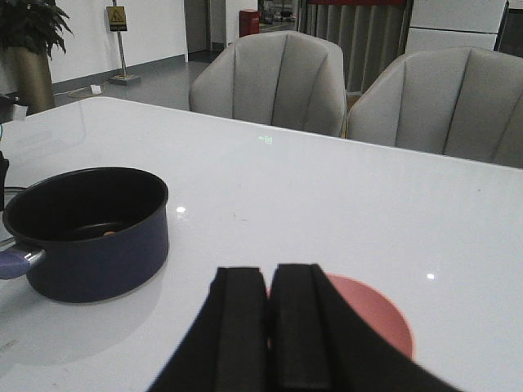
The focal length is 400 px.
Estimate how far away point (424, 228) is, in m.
0.575
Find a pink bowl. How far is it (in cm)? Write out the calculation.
Position in the image: (384, 314)
Edge pixels: (338, 274), (415, 345)
Size in the image = √((415 - 338)² + (345 - 274)²) = 105 px
True size ≈ 9.1 cm
Depth = focal length · true size / size in the image = 400 · 9.1 / 105 = 34.7 cm
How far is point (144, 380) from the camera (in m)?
0.350
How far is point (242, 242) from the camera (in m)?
0.535
